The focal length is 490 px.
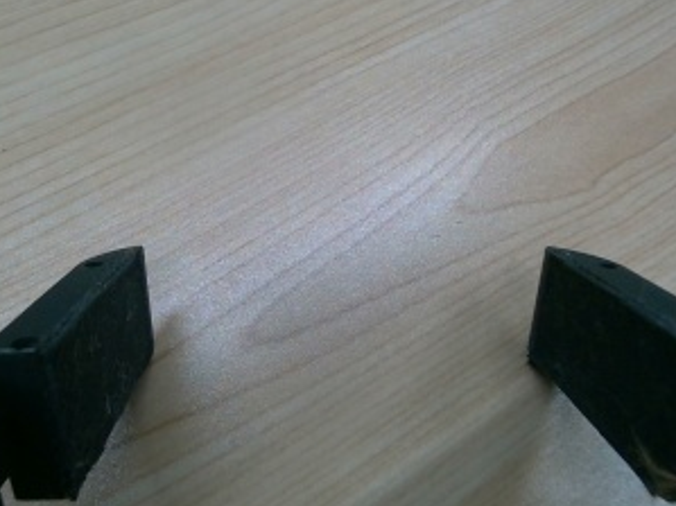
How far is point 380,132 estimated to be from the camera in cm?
13.2

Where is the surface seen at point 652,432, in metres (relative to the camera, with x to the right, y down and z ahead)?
(0.043, 0.025, 0.072)

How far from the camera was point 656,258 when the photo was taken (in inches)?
4.80

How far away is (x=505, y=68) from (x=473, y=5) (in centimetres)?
2.9

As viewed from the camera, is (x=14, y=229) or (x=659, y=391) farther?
(x=14, y=229)

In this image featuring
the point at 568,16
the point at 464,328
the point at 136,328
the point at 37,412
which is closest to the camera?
the point at 37,412

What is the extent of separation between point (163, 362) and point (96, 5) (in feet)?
0.39

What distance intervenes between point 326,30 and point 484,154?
62 mm

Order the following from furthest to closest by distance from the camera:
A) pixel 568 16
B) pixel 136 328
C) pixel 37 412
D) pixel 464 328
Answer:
pixel 568 16, pixel 464 328, pixel 136 328, pixel 37 412

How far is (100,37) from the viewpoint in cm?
14.1

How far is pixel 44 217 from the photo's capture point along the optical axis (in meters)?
0.11

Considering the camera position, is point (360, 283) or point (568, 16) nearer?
point (360, 283)

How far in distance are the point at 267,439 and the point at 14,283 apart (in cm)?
6.7

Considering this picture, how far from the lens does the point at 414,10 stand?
15.6 centimetres

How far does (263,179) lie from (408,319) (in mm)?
49

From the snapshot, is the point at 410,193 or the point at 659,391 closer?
the point at 659,391

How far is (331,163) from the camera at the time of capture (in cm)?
12.6

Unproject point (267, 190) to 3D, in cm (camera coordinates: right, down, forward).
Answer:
(-1.8, -1.6, 12.1)

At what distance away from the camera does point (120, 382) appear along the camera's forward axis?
7.7 cm

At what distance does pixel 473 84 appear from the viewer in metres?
0.14

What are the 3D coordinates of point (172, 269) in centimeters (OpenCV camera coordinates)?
(-3.8, 0.4, 10.9)

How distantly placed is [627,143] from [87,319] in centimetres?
13.8

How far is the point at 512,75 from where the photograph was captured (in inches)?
5.74
